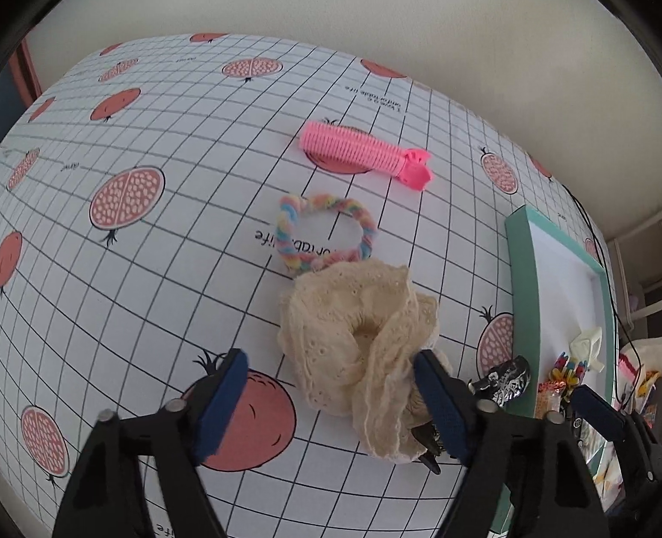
Between the spot at x=327, y=450 and the spot at x=449, y=103, the one lying at greater depth is the spot at x=449, y=103.
The spot at x=291, y=186 appears at a camera distance of 18 cm.
Of the spot at x=189, y=133 and the spot at x=274, y=413, the camera is closer to the spot at x=274, y=413.
The spot at x=257, y=442 appears at a camera distance of 12 cm.
The depth at the spot at x=307, y=161 is 19 cm.
